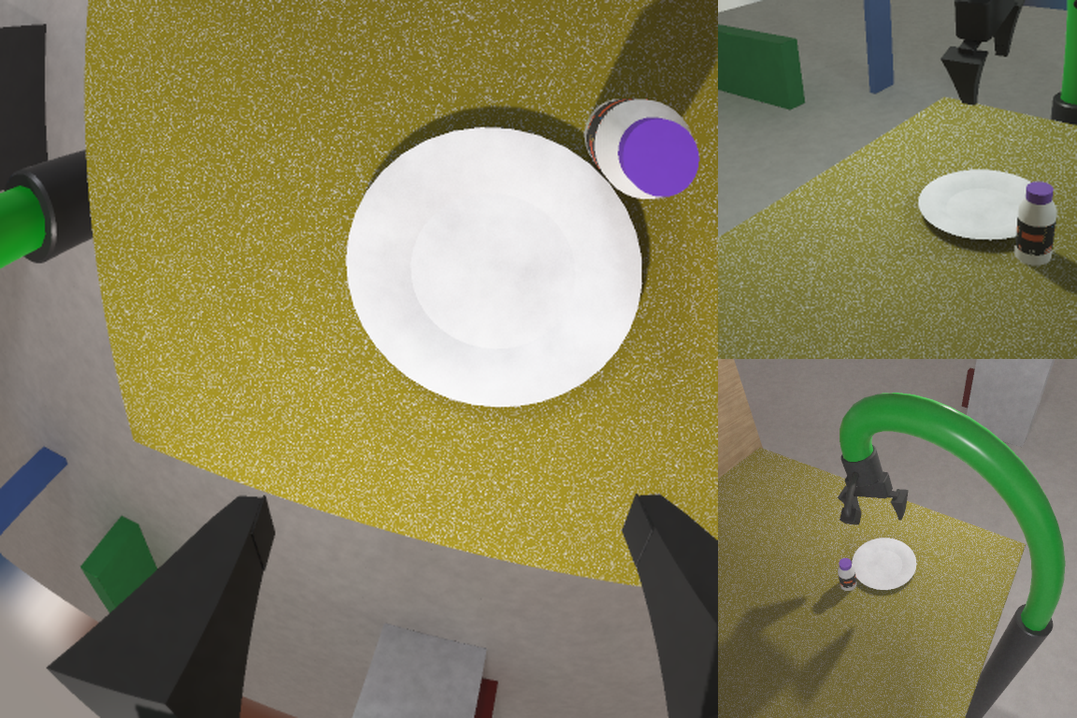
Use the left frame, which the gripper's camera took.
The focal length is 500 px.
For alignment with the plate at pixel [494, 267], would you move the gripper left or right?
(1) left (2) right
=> 2
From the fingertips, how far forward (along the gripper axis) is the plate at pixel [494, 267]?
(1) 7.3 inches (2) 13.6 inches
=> 1
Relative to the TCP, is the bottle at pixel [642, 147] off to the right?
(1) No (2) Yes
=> 2
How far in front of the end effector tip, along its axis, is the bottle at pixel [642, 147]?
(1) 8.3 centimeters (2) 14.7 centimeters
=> 1
